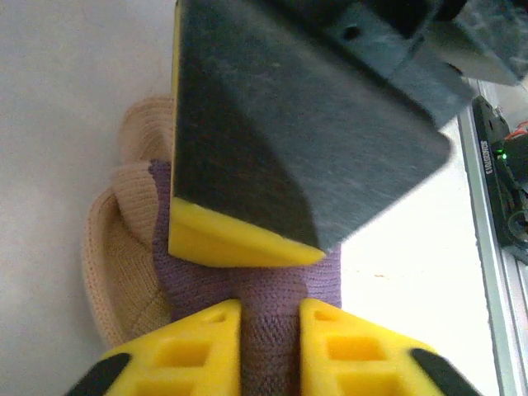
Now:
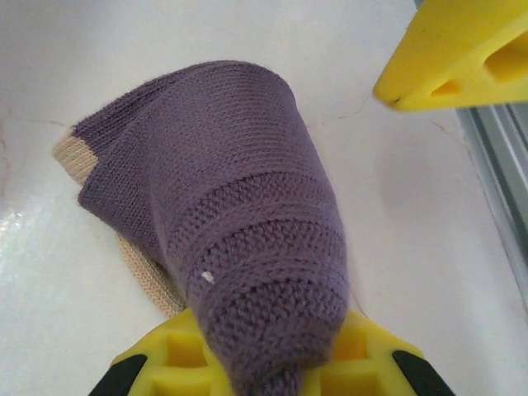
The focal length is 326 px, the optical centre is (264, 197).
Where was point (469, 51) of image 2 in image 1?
out of view
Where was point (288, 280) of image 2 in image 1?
moved
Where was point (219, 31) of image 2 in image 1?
hidden
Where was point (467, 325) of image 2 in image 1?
out of view
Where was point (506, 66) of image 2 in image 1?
out of view
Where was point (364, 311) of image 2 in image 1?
out of view
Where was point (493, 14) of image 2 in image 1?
out of view
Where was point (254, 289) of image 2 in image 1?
moved
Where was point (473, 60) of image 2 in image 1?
out of view
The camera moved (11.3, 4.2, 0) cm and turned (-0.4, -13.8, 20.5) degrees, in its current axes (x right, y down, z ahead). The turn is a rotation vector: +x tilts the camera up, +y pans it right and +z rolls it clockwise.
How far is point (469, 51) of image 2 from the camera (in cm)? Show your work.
Same point in image 1: out of view, so can't triangulate
Depth: about 7.2 cm
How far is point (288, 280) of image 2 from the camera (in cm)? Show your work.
Same point in image 1: it moved, so can't triangulate
Depth: about 5.5 cm
